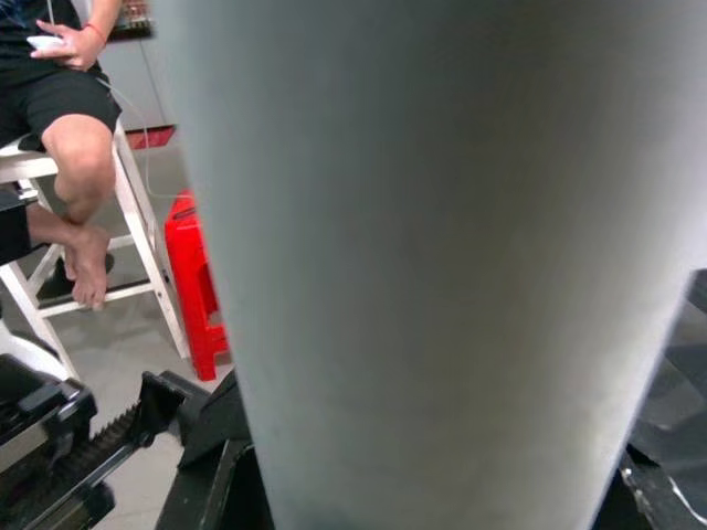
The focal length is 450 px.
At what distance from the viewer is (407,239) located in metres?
0.044

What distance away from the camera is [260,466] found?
0.065 meters

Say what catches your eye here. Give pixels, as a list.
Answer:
- red stool [200, 277]

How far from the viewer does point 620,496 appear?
61 millimetres

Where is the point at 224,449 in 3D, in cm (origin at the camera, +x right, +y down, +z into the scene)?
(-1.8, 2.6, 6.4)

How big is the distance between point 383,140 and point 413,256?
0.012 meters

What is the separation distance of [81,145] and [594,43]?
1178 mm

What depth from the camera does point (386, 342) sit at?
0.050 m

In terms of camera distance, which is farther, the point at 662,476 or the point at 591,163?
the point at 662,476

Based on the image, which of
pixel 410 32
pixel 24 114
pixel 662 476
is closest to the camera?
pixel 410 32

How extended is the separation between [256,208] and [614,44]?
0.120ft

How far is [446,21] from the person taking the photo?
38 millimetres

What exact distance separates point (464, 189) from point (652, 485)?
5.1cm

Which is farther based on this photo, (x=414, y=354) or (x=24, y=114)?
(x=24, y=114)

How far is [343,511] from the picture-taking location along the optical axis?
6.0 cm

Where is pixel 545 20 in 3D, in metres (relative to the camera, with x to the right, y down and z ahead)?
(0.016, -0.021, 0.038)

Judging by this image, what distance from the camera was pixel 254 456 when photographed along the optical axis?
6.5cm

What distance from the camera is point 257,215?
48 mm
